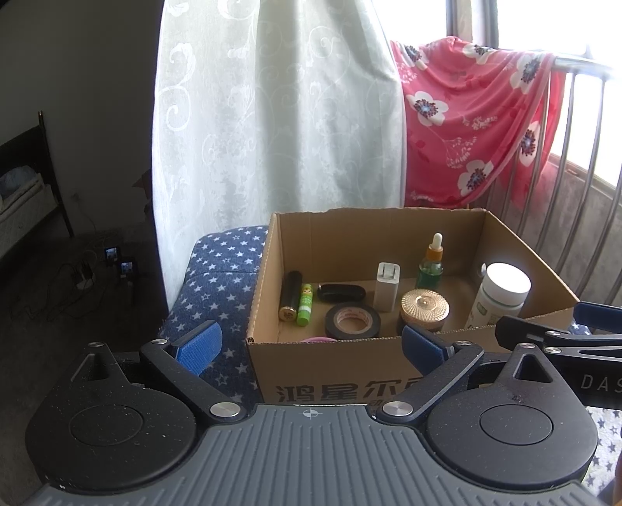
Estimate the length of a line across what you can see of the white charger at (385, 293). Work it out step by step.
Physical size ≈ 6.2 cm
Endpoints: (383, 311), (390, 263)
Size in pixels = √((390 - 383)² + (311 - 263)²) = 49 px
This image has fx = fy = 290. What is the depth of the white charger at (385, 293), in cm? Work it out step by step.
Distance from the camera = focal length × physical size / size in pixels = 290 × 6.2 / 49 = 36.7 cm
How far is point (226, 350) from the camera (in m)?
0.315
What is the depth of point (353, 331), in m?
0.319
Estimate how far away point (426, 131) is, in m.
1.301
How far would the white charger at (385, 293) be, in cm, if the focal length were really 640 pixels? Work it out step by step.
Distance from the camera = focal length × physical size / size in pixels = 640 × 6.2 / 49 = 81.0 cm
